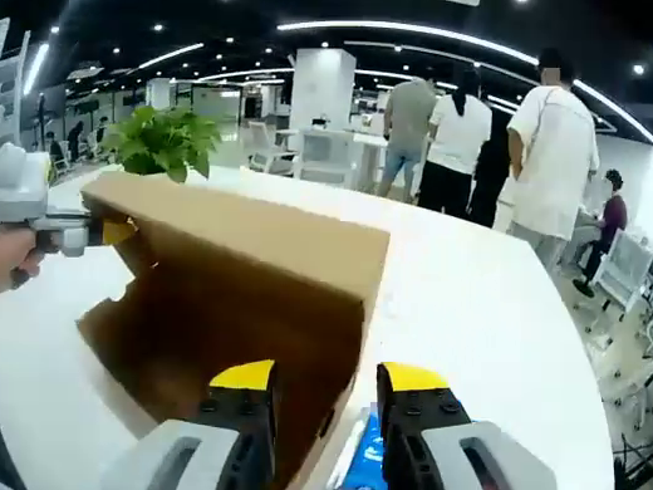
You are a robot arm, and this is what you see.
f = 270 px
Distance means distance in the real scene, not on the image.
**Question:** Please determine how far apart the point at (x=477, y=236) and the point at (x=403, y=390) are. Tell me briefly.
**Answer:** Approximately 32.9 inches.

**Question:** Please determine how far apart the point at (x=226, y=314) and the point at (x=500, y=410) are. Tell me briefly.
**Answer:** Approximately 15.5 inches.

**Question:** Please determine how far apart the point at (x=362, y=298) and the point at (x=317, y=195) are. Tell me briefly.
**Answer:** Approximately 33.0 inches.

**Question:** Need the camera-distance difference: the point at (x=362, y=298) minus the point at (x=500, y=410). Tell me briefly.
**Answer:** Estimated -5.8 inches.

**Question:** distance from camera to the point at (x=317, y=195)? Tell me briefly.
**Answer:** Around 36.1 inches.

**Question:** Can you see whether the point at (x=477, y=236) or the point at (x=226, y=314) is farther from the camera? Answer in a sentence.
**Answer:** The point at (x=477, y=236) sits farther back.

